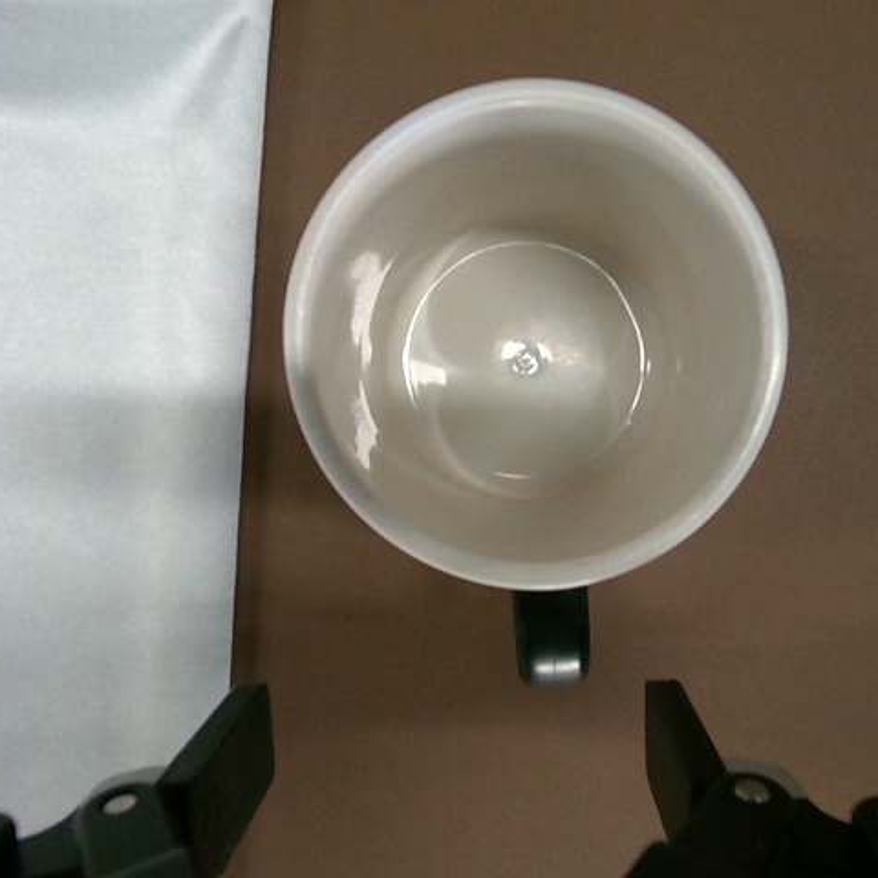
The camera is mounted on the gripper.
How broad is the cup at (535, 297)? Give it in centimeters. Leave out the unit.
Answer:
10.3
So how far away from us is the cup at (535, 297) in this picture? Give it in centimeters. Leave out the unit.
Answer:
19.5
